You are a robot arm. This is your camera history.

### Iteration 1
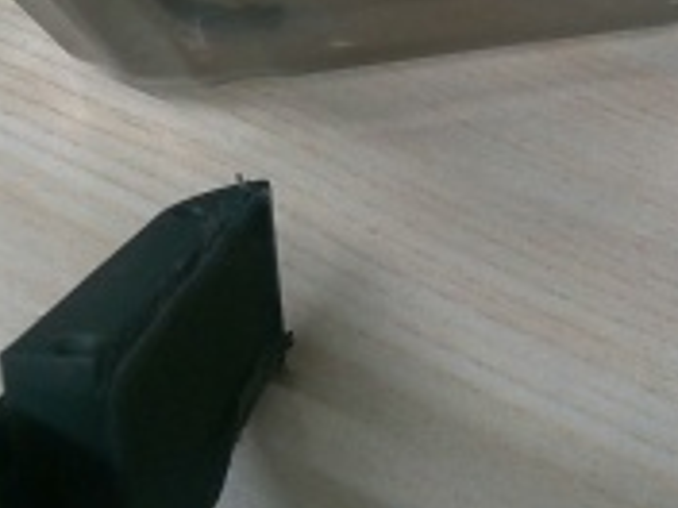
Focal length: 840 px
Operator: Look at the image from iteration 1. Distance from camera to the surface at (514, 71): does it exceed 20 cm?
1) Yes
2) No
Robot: 2) No
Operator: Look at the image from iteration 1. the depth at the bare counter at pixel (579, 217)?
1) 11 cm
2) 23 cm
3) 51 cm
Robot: 1) 11 cm

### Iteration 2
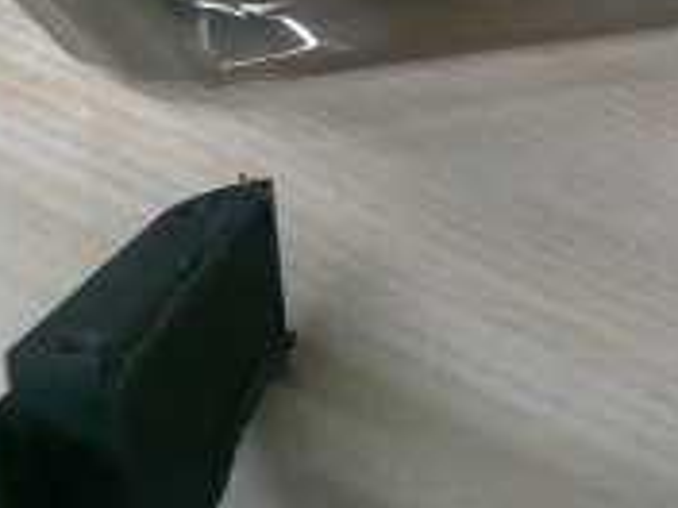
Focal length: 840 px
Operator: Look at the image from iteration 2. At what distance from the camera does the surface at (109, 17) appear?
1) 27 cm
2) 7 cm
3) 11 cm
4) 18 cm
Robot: 3) 11 cm
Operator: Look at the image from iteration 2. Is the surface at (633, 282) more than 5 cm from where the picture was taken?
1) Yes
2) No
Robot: 1) Yes

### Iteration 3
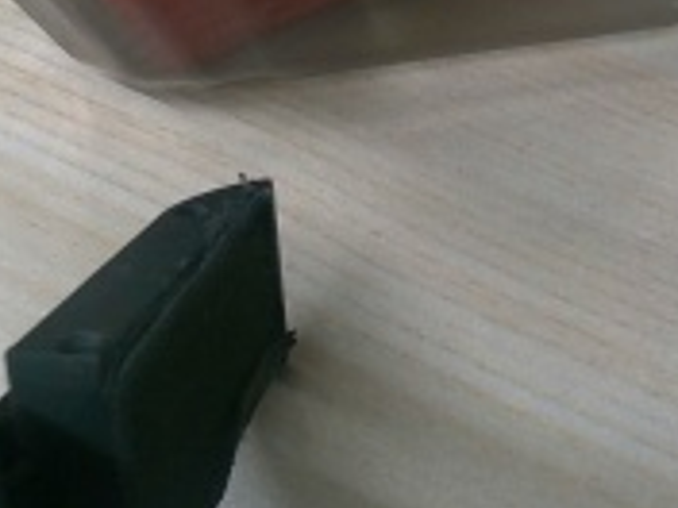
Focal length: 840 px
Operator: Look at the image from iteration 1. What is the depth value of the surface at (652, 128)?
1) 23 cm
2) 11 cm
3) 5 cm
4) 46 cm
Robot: 2) 11 cm

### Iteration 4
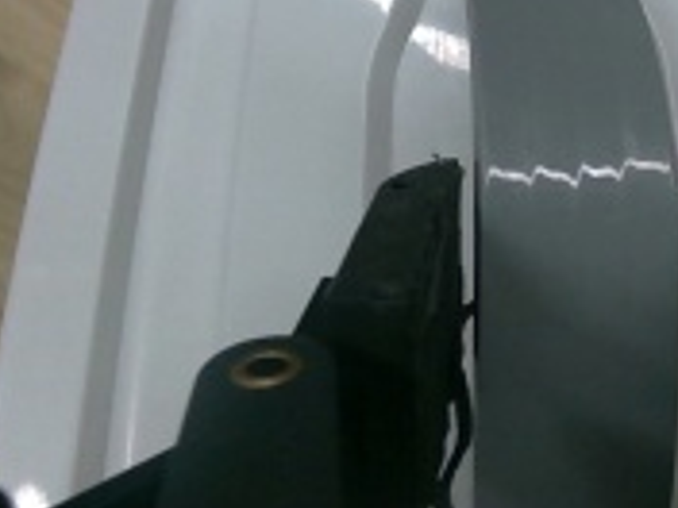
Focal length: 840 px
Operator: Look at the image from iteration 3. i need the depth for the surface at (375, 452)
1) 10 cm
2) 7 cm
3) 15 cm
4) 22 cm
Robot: 1) 10 cm
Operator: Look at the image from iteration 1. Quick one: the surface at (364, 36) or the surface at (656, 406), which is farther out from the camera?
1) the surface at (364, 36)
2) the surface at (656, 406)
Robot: 1) the surface at (364, 36)
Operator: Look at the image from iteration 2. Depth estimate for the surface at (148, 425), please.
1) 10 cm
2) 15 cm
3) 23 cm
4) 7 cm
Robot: 4) 7 cm
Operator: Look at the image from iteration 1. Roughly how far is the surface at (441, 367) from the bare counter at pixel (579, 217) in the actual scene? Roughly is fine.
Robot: 3 cm.
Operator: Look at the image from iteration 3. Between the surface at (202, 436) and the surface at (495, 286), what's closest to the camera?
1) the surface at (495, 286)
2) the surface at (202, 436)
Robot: 2) the surface at (202, 436)
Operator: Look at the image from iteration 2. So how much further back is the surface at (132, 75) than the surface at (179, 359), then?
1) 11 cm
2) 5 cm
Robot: 2) 5 cm
